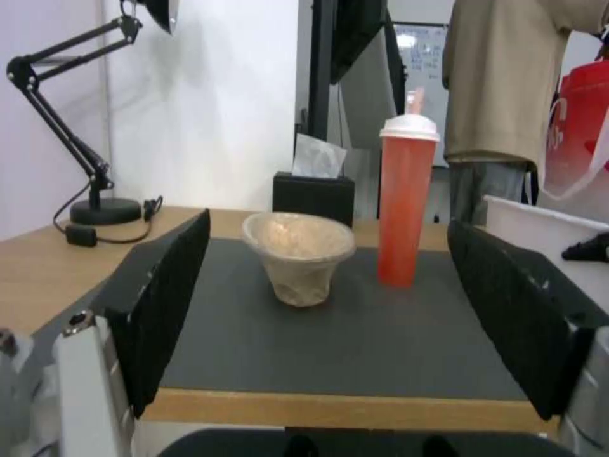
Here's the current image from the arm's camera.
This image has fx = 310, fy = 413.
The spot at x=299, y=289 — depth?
I'd say 15.0 in.
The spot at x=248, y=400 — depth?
I'd say 10.7 in.
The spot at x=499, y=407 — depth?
I'd say 11.0 in.
